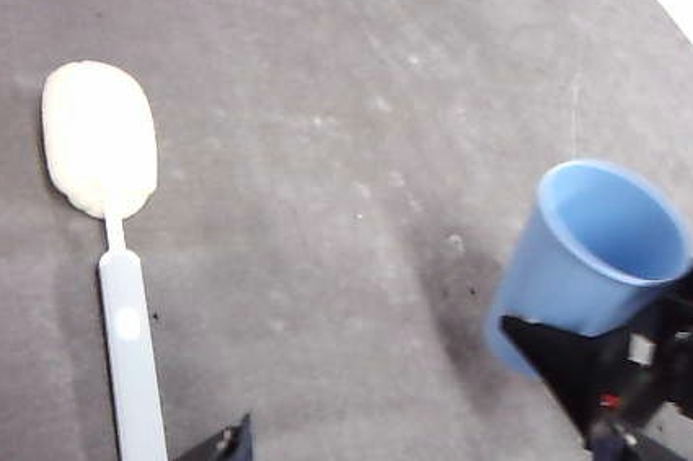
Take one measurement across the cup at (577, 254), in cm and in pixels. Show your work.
Real size: about 12.9 cm
Edge pixels: (485, 333), (656, 189)
Size in the image = sqrt((656 - 485)^2 + (333 - 189)^2) = 224 px
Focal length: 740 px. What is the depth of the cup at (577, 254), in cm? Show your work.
Depth = focal length * real size / size in the image = 740 * 12.9 / 224 = 42.6 cm
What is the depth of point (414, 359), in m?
0.451
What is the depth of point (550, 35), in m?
0.826
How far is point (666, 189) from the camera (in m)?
0.751
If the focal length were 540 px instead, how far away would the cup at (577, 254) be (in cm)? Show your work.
Depth = focal length * real size / size in the image = 540 * 12.9 / 224 = 31.1 cm
